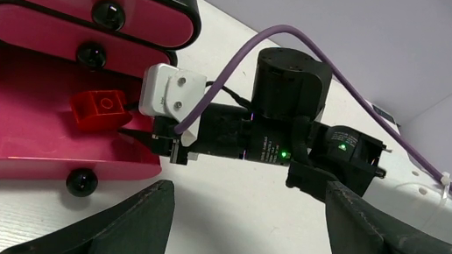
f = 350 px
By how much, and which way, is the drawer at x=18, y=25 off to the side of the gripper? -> left 22.4 cm
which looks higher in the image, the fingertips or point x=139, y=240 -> the fingertips
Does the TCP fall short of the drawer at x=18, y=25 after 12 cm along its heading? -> yes
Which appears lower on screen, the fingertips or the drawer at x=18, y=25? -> the fingertips
